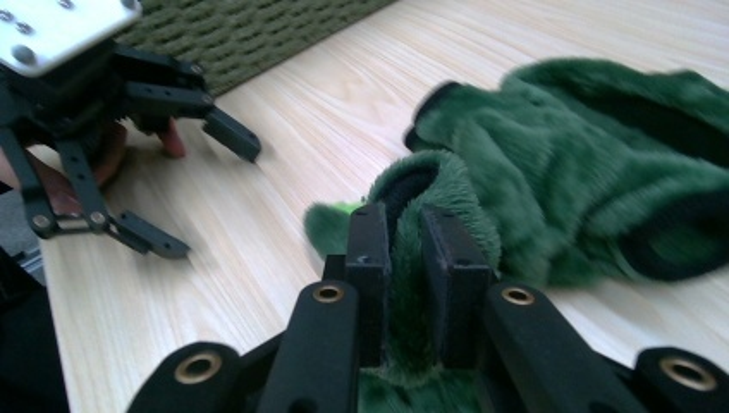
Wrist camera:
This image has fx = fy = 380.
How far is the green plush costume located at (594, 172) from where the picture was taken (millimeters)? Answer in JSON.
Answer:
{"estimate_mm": 158}
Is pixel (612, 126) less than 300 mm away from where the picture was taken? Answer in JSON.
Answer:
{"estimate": true}
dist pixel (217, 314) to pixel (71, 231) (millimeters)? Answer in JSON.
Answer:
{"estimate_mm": 86}
